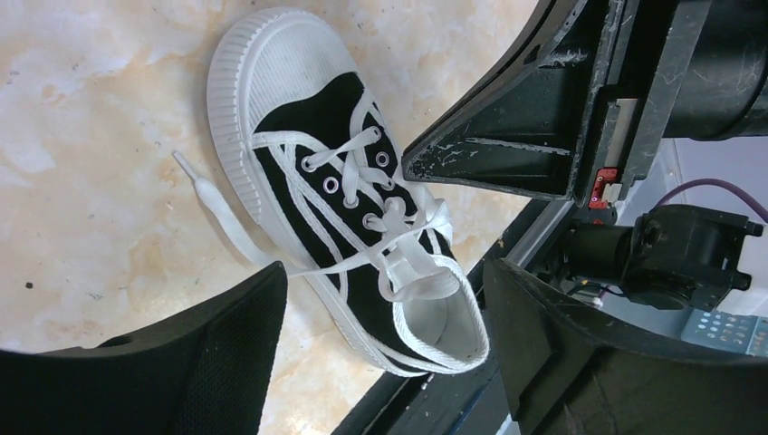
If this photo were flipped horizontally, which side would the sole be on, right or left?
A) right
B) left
A
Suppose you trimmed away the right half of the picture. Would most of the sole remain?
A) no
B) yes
B
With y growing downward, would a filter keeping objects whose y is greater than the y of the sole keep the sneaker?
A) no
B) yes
B
